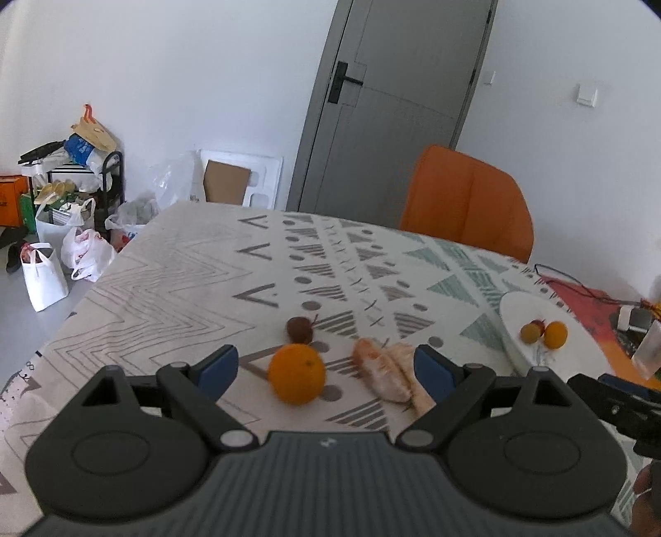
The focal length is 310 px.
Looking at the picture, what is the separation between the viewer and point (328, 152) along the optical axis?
1.568 meters

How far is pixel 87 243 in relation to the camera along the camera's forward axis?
1043mm

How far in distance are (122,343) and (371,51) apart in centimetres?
166.7

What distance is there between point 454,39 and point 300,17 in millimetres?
863

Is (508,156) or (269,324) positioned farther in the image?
(508,156)

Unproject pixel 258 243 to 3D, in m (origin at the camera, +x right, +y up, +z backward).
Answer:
(-0.088, 0.042, -0.378)

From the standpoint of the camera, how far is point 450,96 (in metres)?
1.446

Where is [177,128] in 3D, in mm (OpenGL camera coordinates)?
(-805, 787, -1358)

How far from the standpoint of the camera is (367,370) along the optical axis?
23.6 cm

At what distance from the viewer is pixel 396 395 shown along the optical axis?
223 millimetres

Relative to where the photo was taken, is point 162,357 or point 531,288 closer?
point 162,357

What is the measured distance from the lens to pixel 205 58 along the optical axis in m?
1.175

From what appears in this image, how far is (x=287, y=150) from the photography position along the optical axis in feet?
5.041

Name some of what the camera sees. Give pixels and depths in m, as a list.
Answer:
- grey door [383, 103]: 1.447 m
- orange chair [467, 198]: 0.799 m
- dark reddish-brown fruit [299, 328]: 0.250 m
- desk [173, 281]: 0.280 m

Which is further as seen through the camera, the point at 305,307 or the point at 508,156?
the point at 508,156

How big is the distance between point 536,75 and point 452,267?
129.6 centimetres

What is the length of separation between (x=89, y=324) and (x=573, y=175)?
4.464 ft

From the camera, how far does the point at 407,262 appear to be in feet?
1.418
